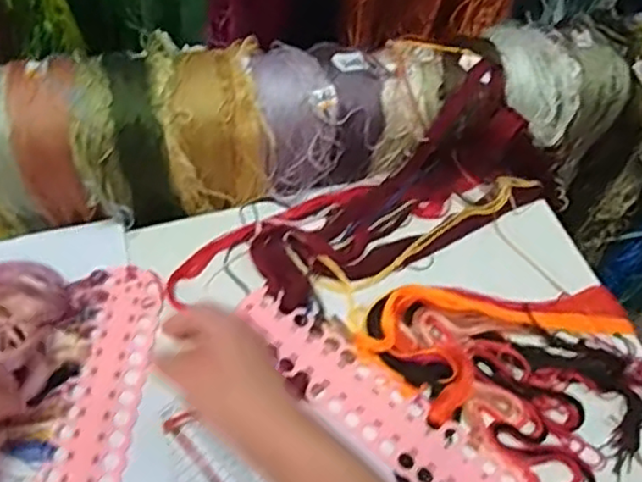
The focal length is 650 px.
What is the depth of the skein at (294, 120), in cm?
58.3
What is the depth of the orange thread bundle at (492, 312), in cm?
52.0
